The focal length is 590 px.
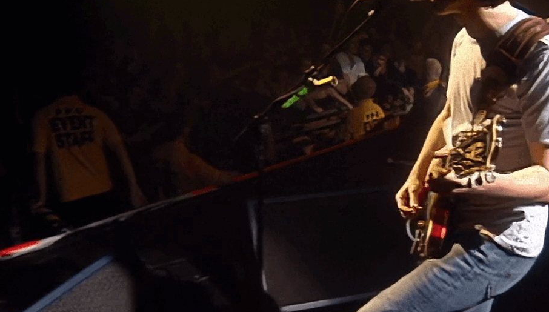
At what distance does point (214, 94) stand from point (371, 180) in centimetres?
130

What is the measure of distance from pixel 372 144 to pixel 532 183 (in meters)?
1.94

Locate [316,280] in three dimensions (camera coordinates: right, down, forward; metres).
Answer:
(0.18, 0.51, 2.48)

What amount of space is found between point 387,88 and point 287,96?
1059 millimetres

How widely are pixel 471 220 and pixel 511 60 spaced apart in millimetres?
457

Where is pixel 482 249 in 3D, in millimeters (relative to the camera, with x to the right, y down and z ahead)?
(574, 259, 1625)

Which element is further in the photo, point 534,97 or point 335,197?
point 335,197

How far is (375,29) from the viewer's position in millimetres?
3116

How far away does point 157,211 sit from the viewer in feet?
12.4

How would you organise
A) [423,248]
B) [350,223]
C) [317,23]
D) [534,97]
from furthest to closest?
[317,23] > [350,223] > [423,248] > [534,97]

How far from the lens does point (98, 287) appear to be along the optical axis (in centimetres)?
219

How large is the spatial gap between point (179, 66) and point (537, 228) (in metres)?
3.22

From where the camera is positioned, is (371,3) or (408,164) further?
(408,164)

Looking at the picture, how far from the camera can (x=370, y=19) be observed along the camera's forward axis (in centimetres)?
201

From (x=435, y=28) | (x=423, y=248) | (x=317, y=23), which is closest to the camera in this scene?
(x=423, y=248)

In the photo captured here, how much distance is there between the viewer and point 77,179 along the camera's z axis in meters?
3.74

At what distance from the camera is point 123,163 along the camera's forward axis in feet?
12.5

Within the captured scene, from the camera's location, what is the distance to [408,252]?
2546 mm

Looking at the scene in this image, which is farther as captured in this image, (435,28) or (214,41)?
(214,41)

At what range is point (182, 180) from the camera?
3900 mm

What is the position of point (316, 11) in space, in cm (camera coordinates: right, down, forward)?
(28, -94, 380)

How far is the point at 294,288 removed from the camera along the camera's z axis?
2466 millimetres

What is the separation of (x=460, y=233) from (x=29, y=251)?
268 centimetres
